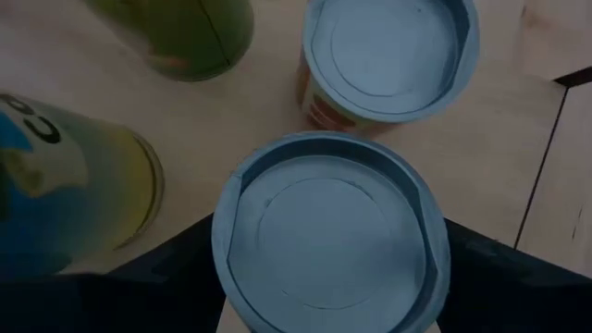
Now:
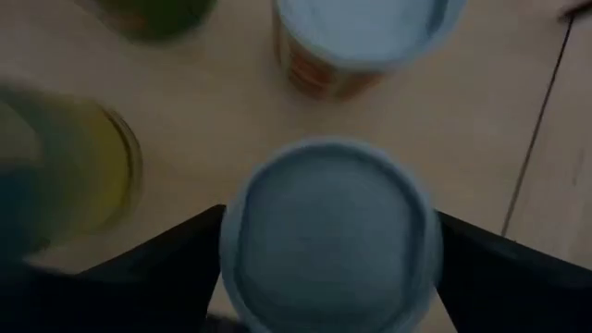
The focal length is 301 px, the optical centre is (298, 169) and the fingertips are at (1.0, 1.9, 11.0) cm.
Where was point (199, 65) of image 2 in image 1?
[226, 102]
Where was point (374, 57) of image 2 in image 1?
[391, 111]
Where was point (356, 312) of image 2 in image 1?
out of view
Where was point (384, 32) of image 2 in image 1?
[401, 90]
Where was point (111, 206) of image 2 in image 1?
[132, 227]
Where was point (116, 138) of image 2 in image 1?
[144, 163]
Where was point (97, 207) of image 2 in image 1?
[121, 227]
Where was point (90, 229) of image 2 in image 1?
[109, 248]
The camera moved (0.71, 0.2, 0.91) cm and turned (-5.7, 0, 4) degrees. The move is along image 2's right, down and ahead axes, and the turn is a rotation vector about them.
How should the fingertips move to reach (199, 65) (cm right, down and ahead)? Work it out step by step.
Match in image 1: (226, 102)
Lens distortion: small
With the camera's turn undone = (226, 102) rotated by (5.7, 0, -4) degrees = (218, 75)
Disparity in x = 218 − 199 = 19 px
Pixels from centre = 218 − 298 = -80 px
Depth = (focal length × move right − pixels from centre × move ahead) ÷ disparity = (301 × 0.71 − (-80) × 0.91) ÷ 19 = (213.71 − (-72.8)) ÷ 19 = 286.51 ÷ 19 = 15.1 cm
Right of the camera = (x − centre x) × depth ÷ focal length = (199 − 298) × 15.1 ÷ 301 = -5.0 cm
Down from the camera = (y − centre y) × depth ÷ focal length = (65 − 169) × 15.1 ÷ 301 = -5.2 cm
From the fingertips = (right, down, depth) − fingertips = (-5.0, -5.2, 15.1) − (1.0, 1.9, 11.0) = (-6.0, -7.1, 4.1) cm
Would closing now pinch that exact spot? no
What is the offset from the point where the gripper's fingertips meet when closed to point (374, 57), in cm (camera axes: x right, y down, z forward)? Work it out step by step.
Match in image 1: (391, 111)
Lens distortion: small
With the camera's turn undone = (391, 111) rotated by (5.7, 0, -4) degrees = (388, 73)
Disparity in y = 73 − 57 = 16 px
Pixels from centre = 73 − 169 = -96 px
Depth = (focal length × move down − pixels from centre × move ahead) ÷ disparity = (301 × 0.2 − (-96) × 0.91) ÷ 16 = (60.2 − (-87.36)) ÷ 16 = 147.56 ÷ 16 = 9.2 cm
Right of the camera = (x − centre x) × depth ÷ focal length = (374 − 298) × 9.2 ÷ 301 = 2.3 cm
Down from the camera = (y − centre y) × depth ÷ focal length = (57 − 169) × 9.2 ÷ 301 = -3.4 cm
From the fingertips = (right, down, depth) − fingertips = (2.3, -3.4, 9.2) − (1.0, 1.9, 11.0) = (1.3, -5.3, -1.8) cm
Would closing now pinch that exact spot? no
